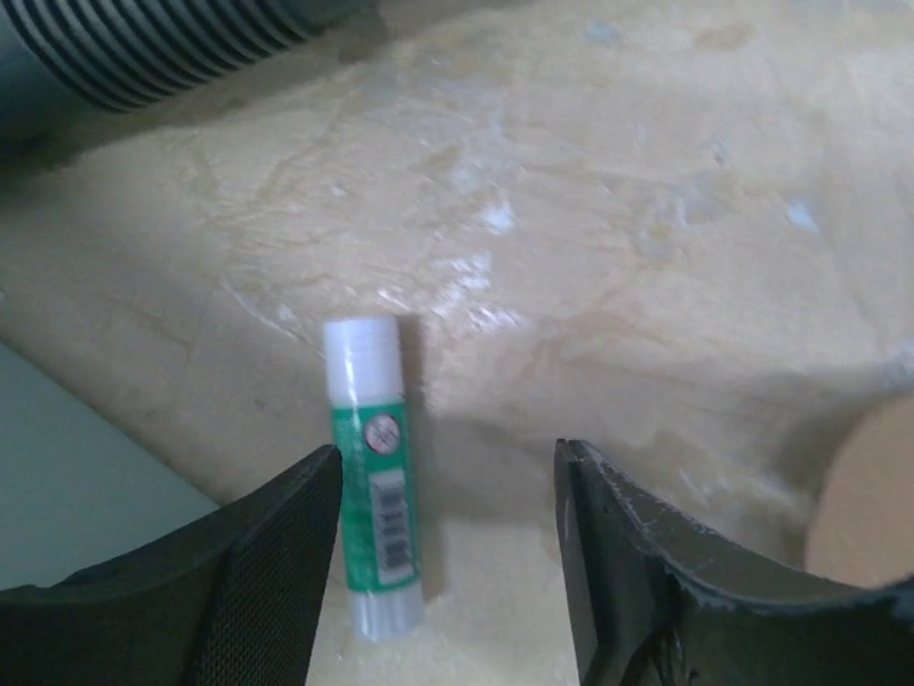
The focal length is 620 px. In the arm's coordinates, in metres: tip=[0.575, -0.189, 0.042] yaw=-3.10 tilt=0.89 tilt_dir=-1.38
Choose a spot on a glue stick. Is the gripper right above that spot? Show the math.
Glue stick: pixel (364, 370)
Where the gripper would land: (474, 437)
Gap right in the image ≈ -0.025 m
Gap up in the image ≈ 0.018 m
Image right, in the arm's axes = (cos(yaw), sin(yaw)) = (cos(-3.10), sin(-3.10)) = (-0.999, -0.042)
Image up, in the arm's axes = (-sin(yaw), cos(yaw)) = (0.042, -0.999)
Move = gap right * image right + gap up * image up = -0.025 * (-0.999, -0.042) + 0.018 * (0.042, -0.999) = (0.026, -0.017) m
Target = tip + move = (0.575, -0.189) + (0.026, -0.017) = (0.601, -0.206) m
Length of the move = sqrt(0.026^2 + (-0.017)^2) = 0.031 m
Lined up (within 0.02 m)? 0.031 >= 0.02, so no
